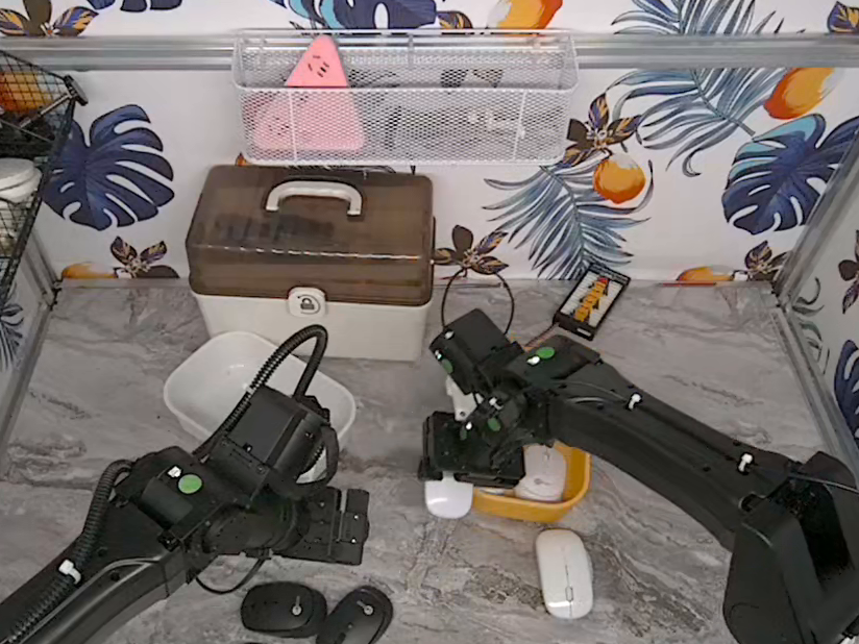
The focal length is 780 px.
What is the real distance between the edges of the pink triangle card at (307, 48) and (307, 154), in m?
0.12
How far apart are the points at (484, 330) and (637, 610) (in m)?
0.41
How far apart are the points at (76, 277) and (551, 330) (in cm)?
76.1
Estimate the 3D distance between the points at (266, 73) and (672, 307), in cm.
70.2
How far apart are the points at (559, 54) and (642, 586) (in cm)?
64.4
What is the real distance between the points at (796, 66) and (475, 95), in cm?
40.1
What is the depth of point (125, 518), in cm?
51.2
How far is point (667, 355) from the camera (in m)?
1.16
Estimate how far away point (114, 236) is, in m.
1.21
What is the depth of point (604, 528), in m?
0.97
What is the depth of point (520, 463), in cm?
81.6
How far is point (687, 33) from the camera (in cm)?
94.7
